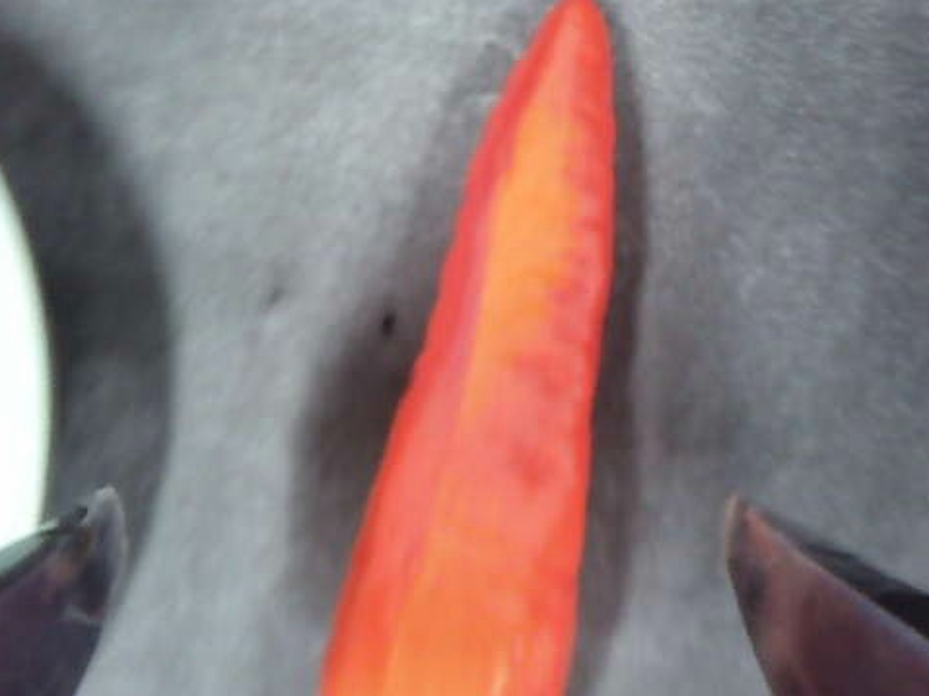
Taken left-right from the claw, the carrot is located 10 mm to the right.
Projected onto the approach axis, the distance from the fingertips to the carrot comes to 8 mm.
